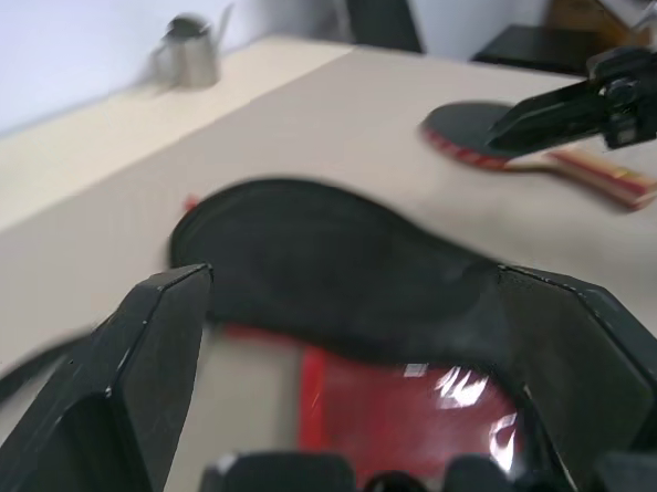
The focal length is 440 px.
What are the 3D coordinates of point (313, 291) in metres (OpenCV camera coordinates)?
(-0.011, 0.033, 0.320)

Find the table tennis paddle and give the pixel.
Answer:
[465,125]

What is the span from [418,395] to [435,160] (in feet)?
1.02

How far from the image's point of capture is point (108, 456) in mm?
61

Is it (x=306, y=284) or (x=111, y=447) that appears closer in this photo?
(x=111, y=447)

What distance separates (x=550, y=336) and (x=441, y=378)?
0.615ft

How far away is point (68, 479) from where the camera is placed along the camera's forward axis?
0.06m

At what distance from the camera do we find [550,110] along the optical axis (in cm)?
30.0

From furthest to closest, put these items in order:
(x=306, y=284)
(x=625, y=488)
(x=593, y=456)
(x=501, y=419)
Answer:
(x=306, y=284) > (x=501, y=419) > (x=593, y=456) > (x=625, y=488)

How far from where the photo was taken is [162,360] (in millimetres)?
72

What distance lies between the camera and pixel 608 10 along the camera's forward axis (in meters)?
0.25

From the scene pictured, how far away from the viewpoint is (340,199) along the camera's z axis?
0.41m

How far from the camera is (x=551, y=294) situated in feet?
0.28

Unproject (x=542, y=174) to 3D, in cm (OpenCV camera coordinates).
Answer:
(22.2, -7.5, 45.1)

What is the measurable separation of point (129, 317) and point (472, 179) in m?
0.43

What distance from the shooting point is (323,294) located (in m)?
0.32

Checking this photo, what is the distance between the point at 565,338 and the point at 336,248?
0.28m

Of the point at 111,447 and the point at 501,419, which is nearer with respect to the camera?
the point at 111,447
